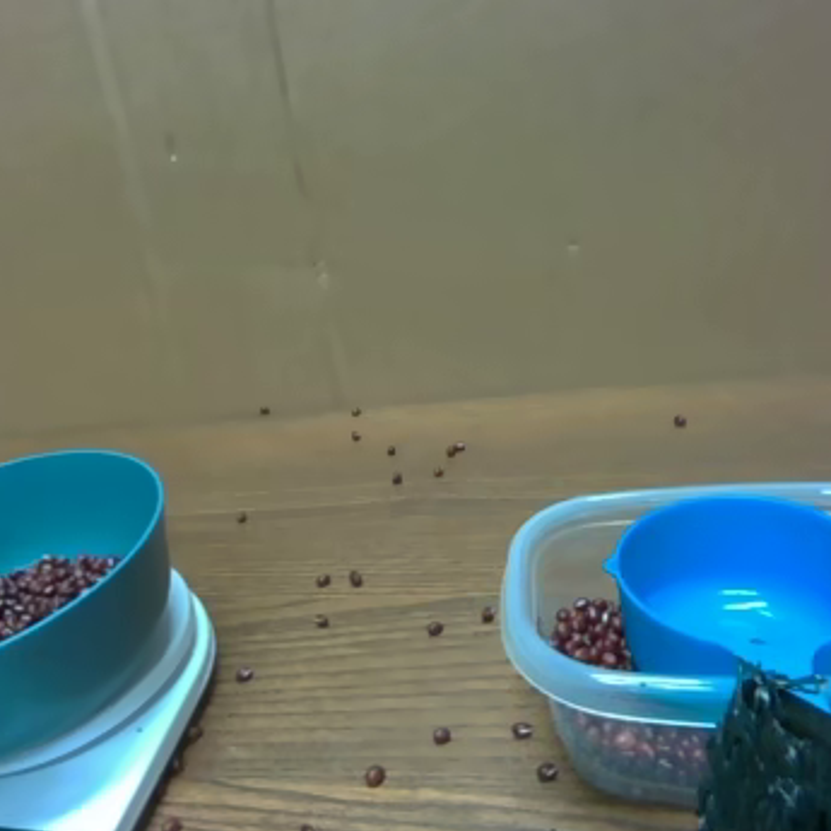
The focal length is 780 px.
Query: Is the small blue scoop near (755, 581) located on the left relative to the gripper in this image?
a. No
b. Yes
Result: a.
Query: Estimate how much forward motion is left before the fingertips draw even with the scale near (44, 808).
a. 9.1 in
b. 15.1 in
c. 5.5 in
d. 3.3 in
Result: c.
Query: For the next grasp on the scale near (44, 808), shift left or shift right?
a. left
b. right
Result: a.
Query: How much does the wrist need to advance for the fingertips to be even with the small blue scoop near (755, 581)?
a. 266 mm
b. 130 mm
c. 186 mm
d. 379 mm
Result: c.
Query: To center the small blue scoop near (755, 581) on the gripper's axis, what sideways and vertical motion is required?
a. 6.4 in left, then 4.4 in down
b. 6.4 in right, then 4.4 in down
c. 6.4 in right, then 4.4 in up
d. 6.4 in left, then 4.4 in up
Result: b.
